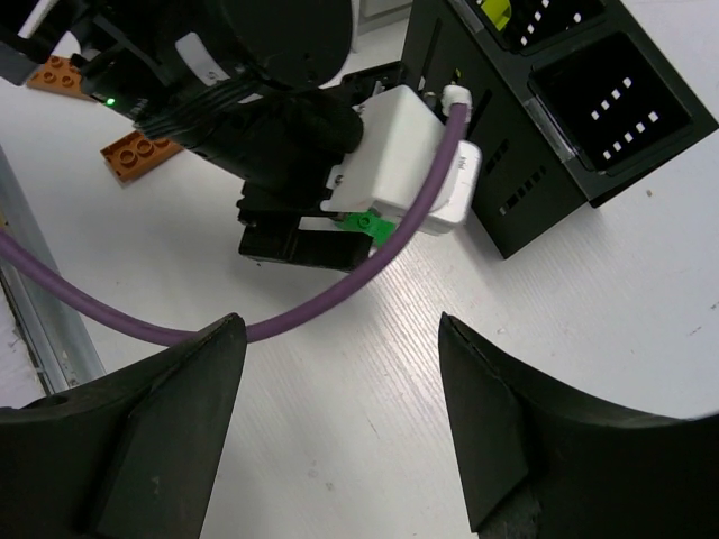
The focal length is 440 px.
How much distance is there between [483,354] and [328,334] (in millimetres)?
254

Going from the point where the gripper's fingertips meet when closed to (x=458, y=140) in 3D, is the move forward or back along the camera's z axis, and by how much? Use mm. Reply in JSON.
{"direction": "forward", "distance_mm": 32}

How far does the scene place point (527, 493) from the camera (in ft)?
0.24

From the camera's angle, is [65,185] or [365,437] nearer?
[365,437]

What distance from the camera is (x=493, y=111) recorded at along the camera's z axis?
11.46 inches

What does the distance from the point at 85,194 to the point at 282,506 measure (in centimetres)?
29.9

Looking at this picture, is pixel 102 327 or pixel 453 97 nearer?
pixel 453 97

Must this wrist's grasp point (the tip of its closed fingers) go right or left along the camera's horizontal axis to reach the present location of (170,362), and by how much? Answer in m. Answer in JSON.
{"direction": "left", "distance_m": 0.037}

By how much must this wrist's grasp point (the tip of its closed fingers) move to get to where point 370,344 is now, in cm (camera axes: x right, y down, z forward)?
(1.5, 3.8, 20.4)

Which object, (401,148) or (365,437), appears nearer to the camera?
(401,148)

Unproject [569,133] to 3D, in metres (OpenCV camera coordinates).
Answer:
(0.125, -0.085, 0.260)

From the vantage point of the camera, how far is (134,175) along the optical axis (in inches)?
14.49

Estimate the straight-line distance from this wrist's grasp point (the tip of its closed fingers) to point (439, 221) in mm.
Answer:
78

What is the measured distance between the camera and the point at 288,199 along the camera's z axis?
24.4 cm

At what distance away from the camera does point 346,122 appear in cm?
21.1

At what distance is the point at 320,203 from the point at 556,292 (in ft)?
0.80

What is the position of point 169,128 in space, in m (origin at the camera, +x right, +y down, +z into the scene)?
(-0.083, -0.064, 0.191)

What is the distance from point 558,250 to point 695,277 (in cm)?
12.6

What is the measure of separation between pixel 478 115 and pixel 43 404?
0.993ft

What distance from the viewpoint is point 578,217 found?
392 millimetres

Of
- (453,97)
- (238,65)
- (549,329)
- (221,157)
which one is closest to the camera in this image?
(238,65)

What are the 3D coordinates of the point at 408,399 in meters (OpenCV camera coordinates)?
(0.038, 0.097, 0.345)

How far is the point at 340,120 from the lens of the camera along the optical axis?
0.21 m

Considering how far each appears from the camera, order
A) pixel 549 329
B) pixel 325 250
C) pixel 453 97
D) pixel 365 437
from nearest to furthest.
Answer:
pixel 453 97
pixel 325 250
pixel 365 437
pixel 549 329

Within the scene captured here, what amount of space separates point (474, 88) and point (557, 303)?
0.19 metres

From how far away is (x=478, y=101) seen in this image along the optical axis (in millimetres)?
302

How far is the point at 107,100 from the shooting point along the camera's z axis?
0.18 m
